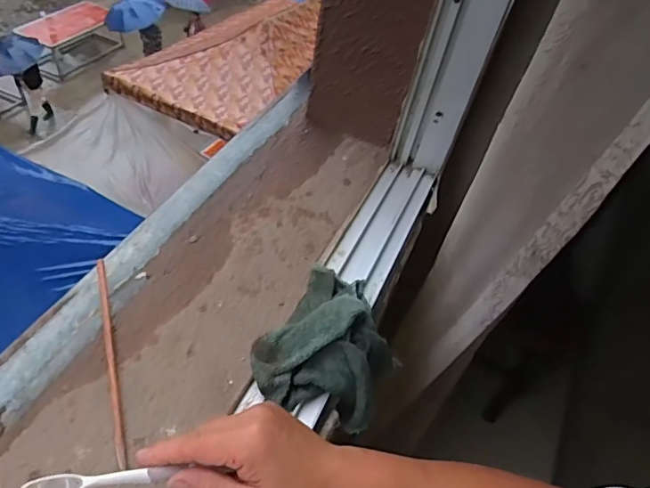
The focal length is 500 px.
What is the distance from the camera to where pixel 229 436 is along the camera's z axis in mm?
331

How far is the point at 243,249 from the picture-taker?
1.828ft

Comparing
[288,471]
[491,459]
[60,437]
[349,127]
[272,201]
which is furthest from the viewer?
[491,459]

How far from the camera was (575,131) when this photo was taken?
1.574 feet

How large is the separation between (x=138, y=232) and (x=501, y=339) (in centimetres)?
107.4

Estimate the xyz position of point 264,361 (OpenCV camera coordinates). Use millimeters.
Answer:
(-53, 103, 439)

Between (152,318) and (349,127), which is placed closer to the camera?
(152,318)

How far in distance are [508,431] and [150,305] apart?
3.978ft

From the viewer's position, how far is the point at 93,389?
1.400 feet

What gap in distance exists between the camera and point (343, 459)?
36.2 centimetres

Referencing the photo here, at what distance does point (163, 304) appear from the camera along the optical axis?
0.492 meters

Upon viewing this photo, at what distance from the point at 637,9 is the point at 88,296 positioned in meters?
0.550

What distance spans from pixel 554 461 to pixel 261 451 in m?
1.391

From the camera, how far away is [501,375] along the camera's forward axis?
1361mm

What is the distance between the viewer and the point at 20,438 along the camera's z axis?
0.396 m

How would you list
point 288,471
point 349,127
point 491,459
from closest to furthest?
1. point 288,471
2. point 349,127
3. point 491,459

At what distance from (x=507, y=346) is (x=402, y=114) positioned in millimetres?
926

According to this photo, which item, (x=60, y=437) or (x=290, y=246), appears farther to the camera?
(x=290, y=246)

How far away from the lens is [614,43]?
0.429 meters

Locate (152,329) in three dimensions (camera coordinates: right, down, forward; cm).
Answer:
(-16.2, 8.0, 47.1)

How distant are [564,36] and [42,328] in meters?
0.542

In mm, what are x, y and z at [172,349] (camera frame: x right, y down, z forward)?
(-141, 97, 462)
